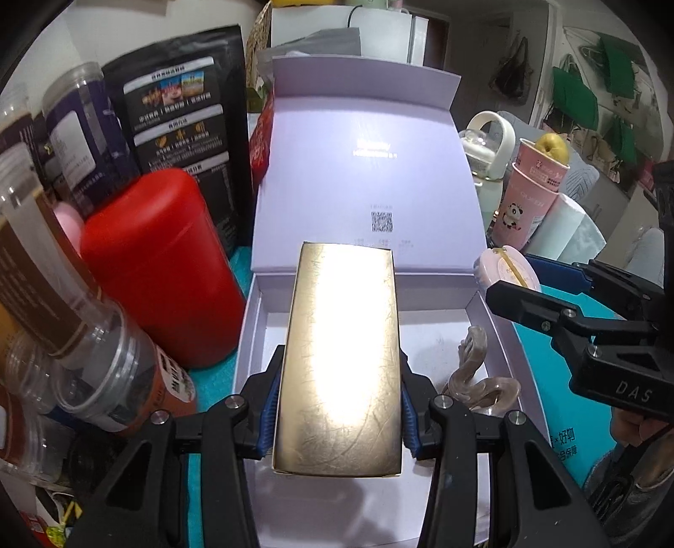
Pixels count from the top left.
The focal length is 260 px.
Which side of the image has the red cylindrical canister in it, left or right?
a: left
b: right
=> a
To tow the red cylindrical canister further from the centre of the photo, which side of it should the rope be tied to, right or left?
a: left
b: right
=> a
